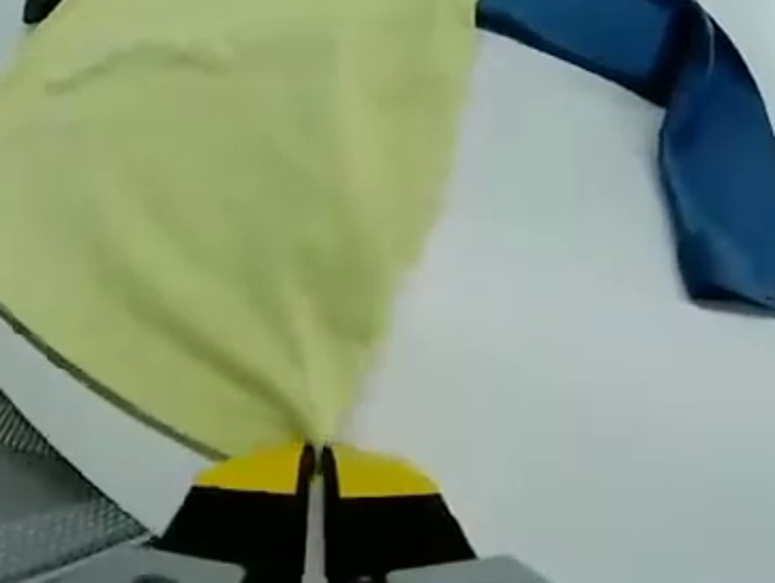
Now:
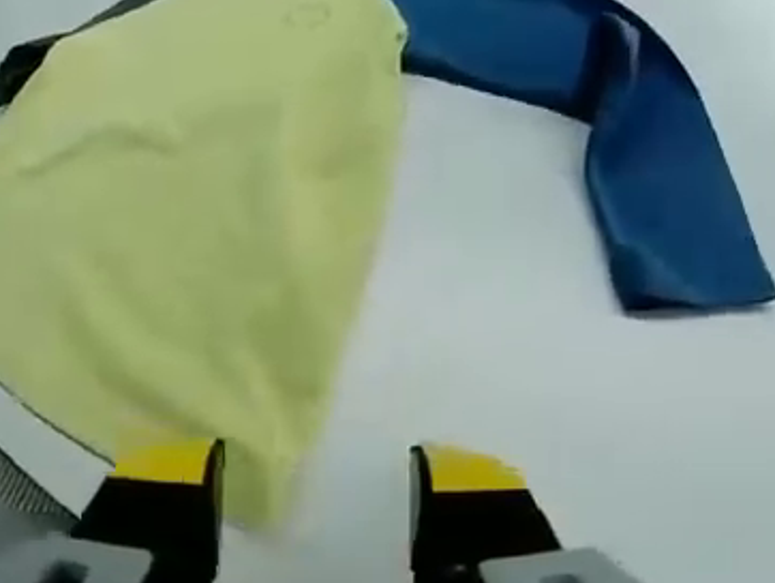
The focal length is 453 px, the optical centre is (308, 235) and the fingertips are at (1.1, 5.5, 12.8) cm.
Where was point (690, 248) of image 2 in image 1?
[754, 245]
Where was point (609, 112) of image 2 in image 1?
[686, 94]
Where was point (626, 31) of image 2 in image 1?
[705, 20]
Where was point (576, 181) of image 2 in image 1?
[649, 161]
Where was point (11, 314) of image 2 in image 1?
[23, 232]
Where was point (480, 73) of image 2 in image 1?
[555, 39]
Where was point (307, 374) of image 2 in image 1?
[360, 313]
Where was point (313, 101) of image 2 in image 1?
[378, 41]
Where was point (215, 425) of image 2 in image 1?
[248, 363]
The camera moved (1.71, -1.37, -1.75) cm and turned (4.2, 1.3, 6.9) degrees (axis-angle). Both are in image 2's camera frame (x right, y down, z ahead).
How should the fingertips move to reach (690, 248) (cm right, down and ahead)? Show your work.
Match in image 1: (754, 245)
Lens distortion: too large to triangulate
Depth ≈ 13.8 cm
Right of the camera ≈ 15.8 cm
Down from the camera ≈ 0.5 cm
From the fingertips = (right, down, depth) - fingertips = (15.8, 0.5, 13.8) - (1.1, 5.5, 12.8) = (14.7, -5.0, 1.0) cm
Would the fingertips close on that exact spot? no
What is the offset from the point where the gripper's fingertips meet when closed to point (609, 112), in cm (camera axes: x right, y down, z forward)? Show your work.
Match in image 1: (686, 94)
Lens distortion: too large to triangulate
Depth ≈ 16.8 cm
Right of the camera ≈ 13.7 cm
Down from the camera ≈ -5.6 cm
From the fingertips = (right, down, depth) - fingertips = (13.7, -5.6, 16.8) - (1.1, 5.5, 12.8) = (12.6, -11.1, 4.0) cm
Would the fingertips close on that exact spot? no
